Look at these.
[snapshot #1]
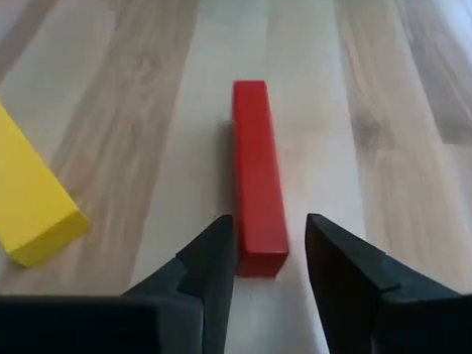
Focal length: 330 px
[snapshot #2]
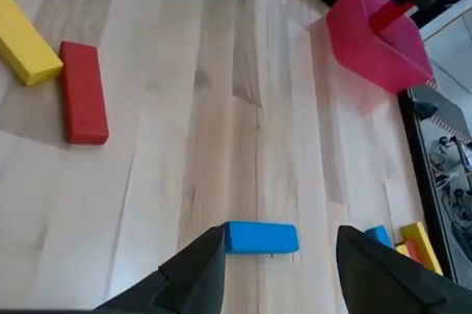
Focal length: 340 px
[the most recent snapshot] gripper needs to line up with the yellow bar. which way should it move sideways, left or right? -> right
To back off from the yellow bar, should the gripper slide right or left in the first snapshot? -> right
